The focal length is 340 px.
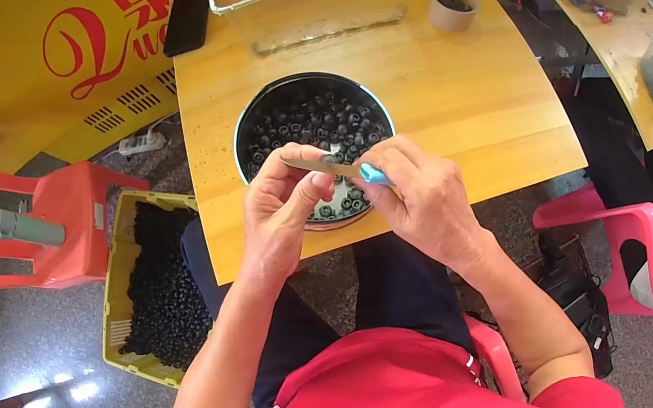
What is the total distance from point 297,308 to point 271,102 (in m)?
0.33

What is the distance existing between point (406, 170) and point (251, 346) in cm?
22.9

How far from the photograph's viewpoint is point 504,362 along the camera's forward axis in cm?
41.4

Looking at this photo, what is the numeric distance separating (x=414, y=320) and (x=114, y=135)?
3.676 ft

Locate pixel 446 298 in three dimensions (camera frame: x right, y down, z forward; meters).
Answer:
(0.204, 0.157, 0.530)

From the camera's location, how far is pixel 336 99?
44.9 cm

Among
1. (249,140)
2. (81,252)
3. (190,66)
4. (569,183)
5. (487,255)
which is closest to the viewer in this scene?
(487,255)

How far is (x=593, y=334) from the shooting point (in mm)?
498

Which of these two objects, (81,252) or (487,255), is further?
(81,252)

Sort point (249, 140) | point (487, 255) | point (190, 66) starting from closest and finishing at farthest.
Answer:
point (487, 255)
point (249, 140)
point (190, 66)

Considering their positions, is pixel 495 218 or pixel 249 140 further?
pixel 495 218

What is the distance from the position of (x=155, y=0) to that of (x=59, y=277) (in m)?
0.72

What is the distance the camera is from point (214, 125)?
18.84 inches

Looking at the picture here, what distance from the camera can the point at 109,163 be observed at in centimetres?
106.5

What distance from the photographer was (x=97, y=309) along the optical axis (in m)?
0.95

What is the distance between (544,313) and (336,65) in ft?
1.42

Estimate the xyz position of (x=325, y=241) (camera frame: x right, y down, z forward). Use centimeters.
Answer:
(-0.2, 5.0, 44.3)

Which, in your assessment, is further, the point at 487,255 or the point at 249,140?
the point at 249,140

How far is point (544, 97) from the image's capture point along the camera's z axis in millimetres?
453

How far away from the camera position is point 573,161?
0.43m

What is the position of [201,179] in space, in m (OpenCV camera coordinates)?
(-0.180, -0.039, 0.467)

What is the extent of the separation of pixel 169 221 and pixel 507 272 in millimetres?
844

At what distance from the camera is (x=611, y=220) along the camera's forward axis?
1.896 feet
